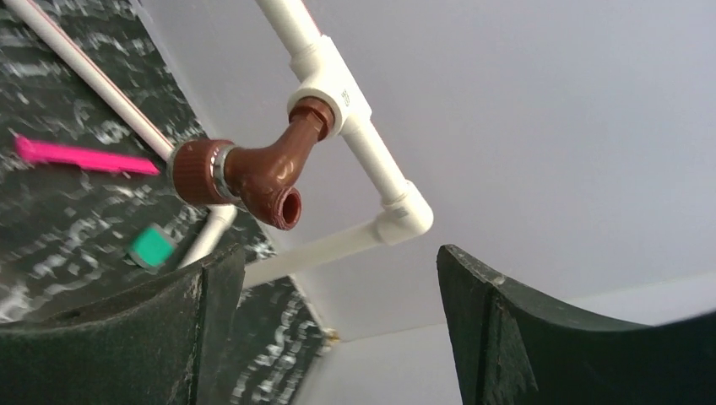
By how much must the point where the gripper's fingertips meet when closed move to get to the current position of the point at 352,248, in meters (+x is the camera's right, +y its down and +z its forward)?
(0.002, 0.023, 0.206)

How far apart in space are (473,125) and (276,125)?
0.343 meters

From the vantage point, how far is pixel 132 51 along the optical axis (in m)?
0.588

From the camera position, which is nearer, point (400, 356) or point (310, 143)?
point (310, 143)

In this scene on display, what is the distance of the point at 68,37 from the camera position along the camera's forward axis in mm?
500

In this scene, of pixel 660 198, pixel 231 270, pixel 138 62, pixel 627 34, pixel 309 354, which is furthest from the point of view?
pixel 309 354

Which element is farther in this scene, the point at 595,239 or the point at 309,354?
the point at 309,354

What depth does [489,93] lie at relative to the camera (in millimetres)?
558

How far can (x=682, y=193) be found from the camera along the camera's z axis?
532 mm

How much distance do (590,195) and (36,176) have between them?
749 mm

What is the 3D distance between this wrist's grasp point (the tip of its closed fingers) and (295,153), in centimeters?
7.0

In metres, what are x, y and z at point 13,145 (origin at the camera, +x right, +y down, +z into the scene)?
(-0.384, -0.068, 0.403)

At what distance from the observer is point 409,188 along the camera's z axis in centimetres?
31.1

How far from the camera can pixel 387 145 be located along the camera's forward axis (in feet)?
2.086

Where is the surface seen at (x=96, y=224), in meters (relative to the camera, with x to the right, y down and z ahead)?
(-0.329, 0.022, 0.454)

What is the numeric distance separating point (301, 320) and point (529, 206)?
0.483 m

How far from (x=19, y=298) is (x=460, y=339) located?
0.455 metres

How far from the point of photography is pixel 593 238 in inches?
23.40

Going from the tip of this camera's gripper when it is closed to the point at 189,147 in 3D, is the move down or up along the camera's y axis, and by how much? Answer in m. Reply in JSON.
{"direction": "up", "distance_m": 0.049}

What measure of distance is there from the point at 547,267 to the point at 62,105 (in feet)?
2.519

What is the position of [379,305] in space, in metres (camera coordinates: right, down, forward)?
(0.044, 0.210, 0.778)

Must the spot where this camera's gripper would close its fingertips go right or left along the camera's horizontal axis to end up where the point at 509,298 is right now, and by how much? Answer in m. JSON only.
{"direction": "right", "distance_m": 0.043}

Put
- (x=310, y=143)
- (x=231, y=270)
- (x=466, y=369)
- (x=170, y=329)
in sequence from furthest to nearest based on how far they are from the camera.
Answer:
(x=310, y=143) > (x=231, y=270) > (x=466, y=369) > (x=170, y=329)

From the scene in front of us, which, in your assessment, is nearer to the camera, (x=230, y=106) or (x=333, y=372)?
(x=230, y=106)

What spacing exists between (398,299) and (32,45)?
27.55 inches

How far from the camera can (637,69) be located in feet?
1.609

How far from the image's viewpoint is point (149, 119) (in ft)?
1.888
